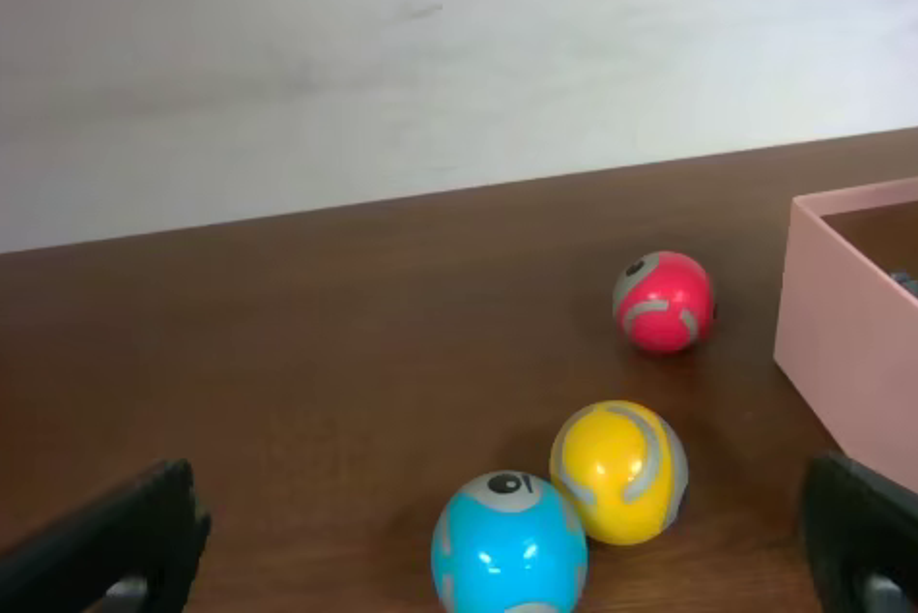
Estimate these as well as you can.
> Determine whether the yellow ball near (617,451) is within 80 millimetres of the end-effector fingertips.
[A] Yes [B] No
[B] No
> The red ball near (665,294) sits on which side of the fingers, left or right?
[A] left [B] right
[B] right
> How far does the arm still need to advance before the fingertips are even with the red ball near (665,294)?
[A] 236 millimetres [B] 62 millimetres [C] 121 millimetres
[A] 236 millimetres
